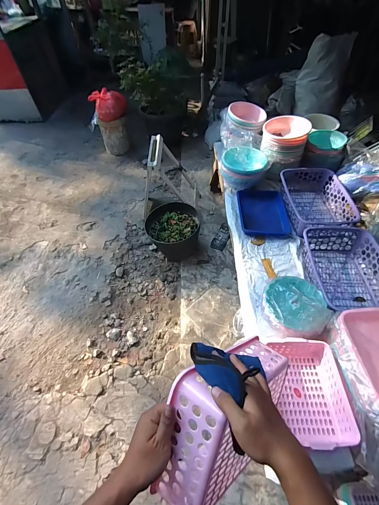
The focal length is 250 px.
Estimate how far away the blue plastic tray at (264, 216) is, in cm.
141.6
